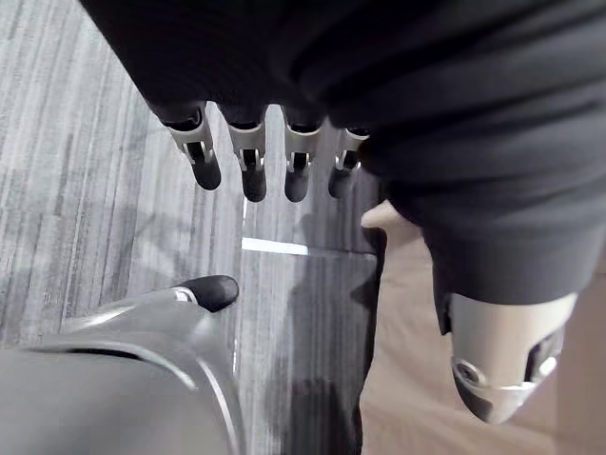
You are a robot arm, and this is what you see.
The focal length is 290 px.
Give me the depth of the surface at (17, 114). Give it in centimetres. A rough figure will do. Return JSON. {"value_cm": 56}
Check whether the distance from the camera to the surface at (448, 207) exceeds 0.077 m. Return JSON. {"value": false}
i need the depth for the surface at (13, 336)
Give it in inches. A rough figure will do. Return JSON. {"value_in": 20}
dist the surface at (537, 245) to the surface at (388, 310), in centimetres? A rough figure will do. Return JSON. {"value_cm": 57}
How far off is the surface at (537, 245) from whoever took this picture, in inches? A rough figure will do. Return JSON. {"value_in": 2}
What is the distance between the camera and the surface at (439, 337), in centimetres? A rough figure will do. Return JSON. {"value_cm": 42}
